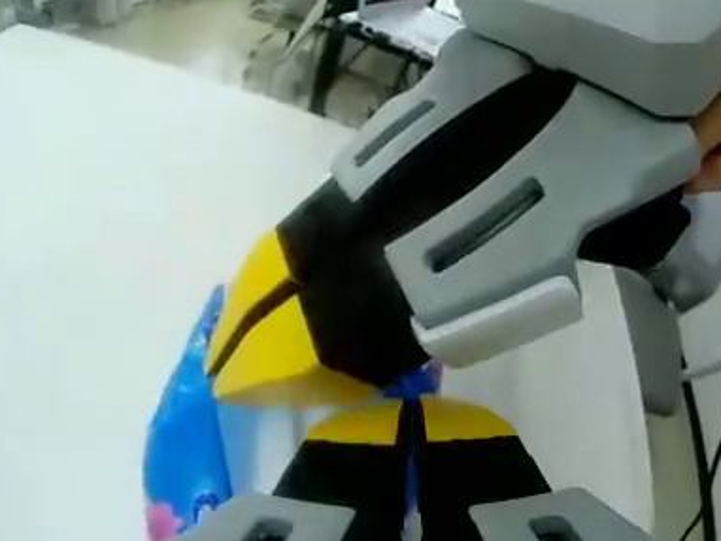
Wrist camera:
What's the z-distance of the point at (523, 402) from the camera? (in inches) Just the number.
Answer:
10.5
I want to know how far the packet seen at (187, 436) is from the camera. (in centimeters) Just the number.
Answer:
10.8
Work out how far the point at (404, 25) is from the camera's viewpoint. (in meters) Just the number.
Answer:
0.494
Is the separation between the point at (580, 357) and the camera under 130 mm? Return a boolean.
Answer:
false
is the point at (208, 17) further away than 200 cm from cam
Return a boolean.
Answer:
true
